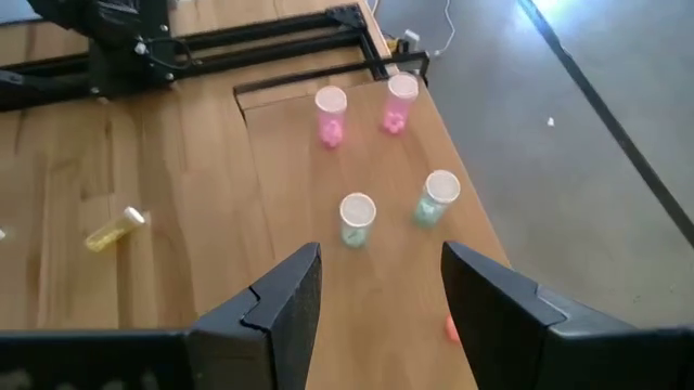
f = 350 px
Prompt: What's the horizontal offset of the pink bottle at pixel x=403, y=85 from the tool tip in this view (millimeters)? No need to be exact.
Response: Maybe 32 millimeters right.

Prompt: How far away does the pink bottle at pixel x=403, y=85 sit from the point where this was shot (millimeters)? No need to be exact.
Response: It's 306 millimeters away.

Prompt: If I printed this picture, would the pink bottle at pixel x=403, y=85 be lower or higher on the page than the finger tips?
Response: In the picture, the pink bottle at pixel x=403, y=85 appears higher than the finger tips.

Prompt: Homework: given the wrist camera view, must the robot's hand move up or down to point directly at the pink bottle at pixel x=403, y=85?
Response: Up, as the camera sees it.

